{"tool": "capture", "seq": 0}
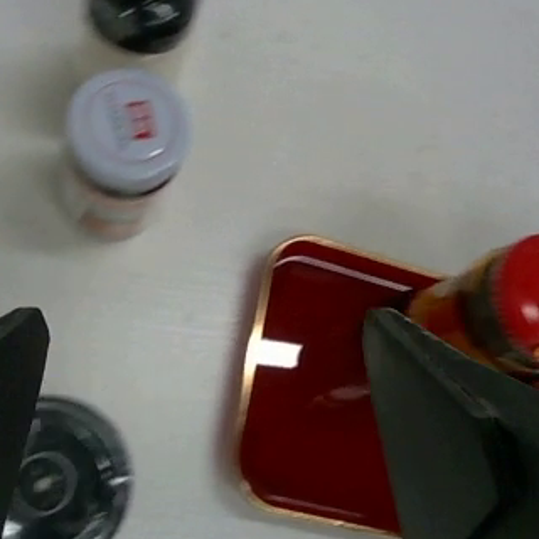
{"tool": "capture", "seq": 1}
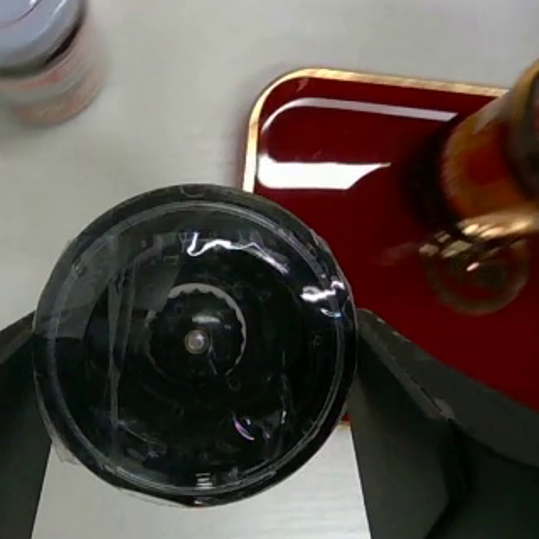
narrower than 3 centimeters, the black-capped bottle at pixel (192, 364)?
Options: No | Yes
No
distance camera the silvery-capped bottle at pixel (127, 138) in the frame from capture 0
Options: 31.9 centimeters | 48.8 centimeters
31.9 centimeters
